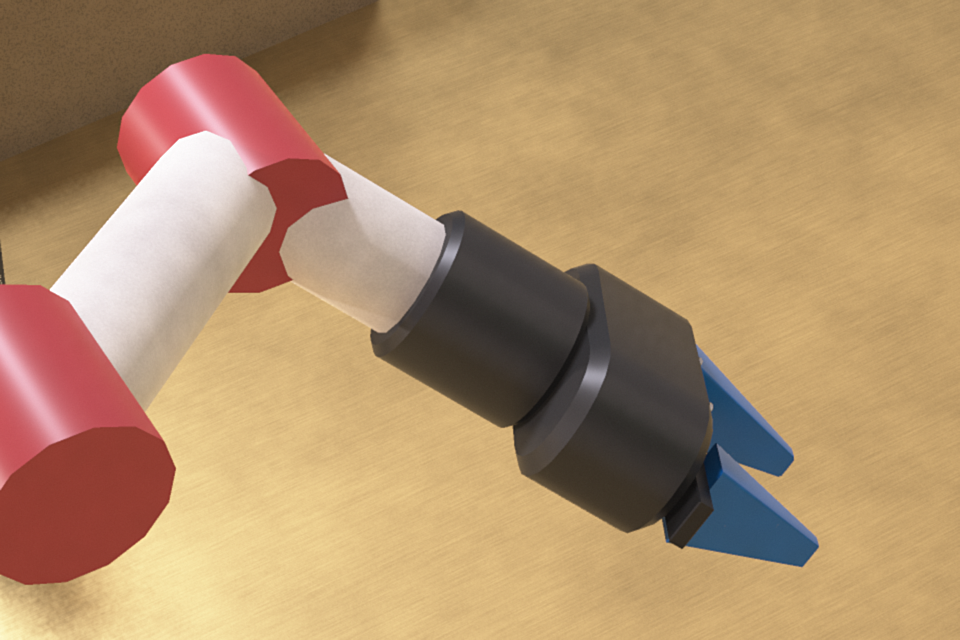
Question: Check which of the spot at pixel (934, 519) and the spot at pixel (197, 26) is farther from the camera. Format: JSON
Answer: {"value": "spot at pixel (197, 26)"}

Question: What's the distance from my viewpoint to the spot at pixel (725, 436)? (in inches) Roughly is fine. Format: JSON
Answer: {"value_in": 38}

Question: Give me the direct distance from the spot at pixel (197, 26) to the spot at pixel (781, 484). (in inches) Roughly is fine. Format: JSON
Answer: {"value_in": 14}

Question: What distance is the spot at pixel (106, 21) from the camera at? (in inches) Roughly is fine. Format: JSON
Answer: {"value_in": 47}

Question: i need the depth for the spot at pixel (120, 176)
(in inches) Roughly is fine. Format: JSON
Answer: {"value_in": 47}

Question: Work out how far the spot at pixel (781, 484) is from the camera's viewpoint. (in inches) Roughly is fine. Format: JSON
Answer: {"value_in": 43}

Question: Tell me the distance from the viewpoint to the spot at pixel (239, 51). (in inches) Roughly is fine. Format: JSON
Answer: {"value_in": 50}

